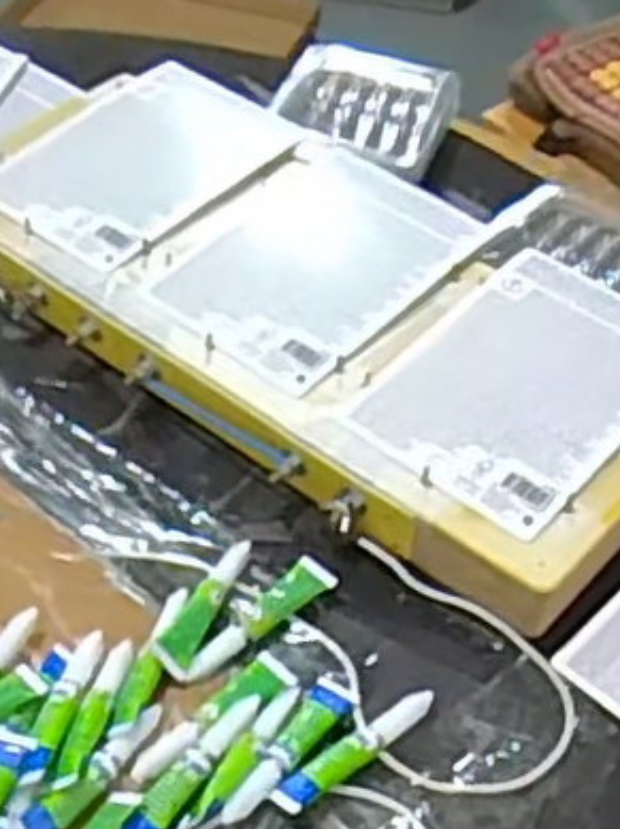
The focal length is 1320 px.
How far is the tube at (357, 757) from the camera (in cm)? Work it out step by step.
Opposite edges: (277, 807), (434, 693)
Physical span: about 8.1 cm
Span in pixels = sqrt((434 - 277)^2 + (807 - 693)^2) = 194 px
Depth = focal length * physical span / span in pixels = 1320 * 8.1 / 194 = 55.1 cm
